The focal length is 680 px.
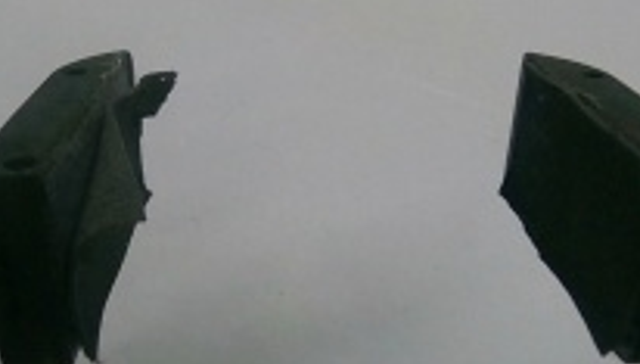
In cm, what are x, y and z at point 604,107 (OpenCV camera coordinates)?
(3.8, -1.0, 9.1)

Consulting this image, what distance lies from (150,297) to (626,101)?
0.102 m

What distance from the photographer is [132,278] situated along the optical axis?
149 mm

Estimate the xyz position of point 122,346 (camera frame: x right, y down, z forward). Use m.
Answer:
(-0.041, 0.034, 0.139)

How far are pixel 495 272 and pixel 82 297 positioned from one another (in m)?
0.111

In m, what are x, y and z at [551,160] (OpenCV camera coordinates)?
(0.034, -0.003, 0.101)

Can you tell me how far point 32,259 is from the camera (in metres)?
0.076

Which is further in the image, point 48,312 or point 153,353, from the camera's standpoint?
point 153,353

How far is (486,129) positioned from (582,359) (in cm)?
7.1

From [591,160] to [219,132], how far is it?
0.365 ft

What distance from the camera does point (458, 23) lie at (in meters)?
0.232

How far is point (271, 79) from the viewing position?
19.8 cm

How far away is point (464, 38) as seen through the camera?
0.743 ft

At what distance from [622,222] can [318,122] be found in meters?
0.114

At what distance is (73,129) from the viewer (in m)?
0.082

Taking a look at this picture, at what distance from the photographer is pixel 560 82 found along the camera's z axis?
0.099m

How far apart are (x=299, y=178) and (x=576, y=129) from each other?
0.301ft

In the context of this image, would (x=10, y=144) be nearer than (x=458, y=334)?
Yes

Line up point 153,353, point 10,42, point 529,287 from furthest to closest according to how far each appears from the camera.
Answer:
point 10,42 > point 529,287 > point 153,353

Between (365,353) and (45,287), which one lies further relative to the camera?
(365,353)

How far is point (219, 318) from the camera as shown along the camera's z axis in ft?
0.482

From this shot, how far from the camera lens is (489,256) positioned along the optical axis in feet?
0.558

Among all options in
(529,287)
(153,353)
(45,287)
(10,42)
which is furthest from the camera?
(10,42)
